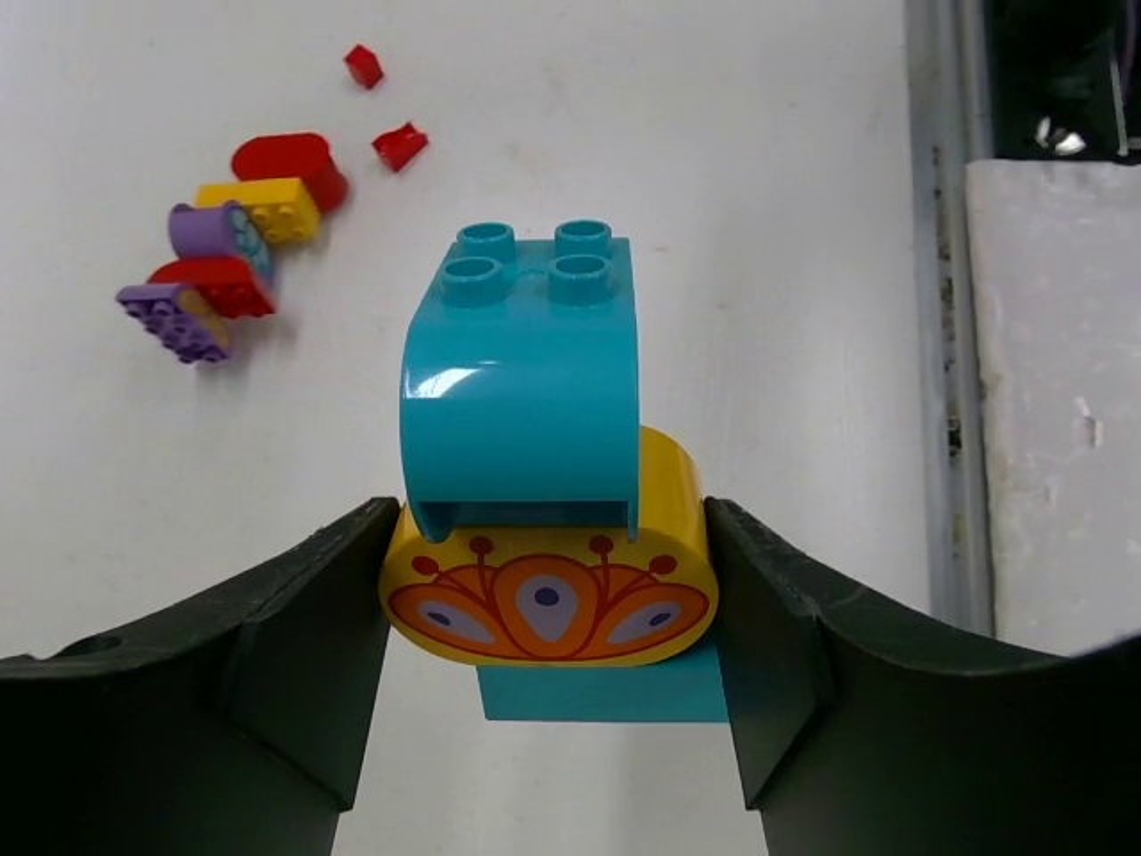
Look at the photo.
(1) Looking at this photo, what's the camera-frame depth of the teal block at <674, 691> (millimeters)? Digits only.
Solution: 146
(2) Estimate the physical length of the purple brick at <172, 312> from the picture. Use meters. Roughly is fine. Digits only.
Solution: 0.06
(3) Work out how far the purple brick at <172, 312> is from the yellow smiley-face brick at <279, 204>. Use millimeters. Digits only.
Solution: 92
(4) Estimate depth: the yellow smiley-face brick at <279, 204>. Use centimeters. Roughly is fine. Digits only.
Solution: 41
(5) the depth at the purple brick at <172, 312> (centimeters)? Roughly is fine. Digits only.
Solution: 37
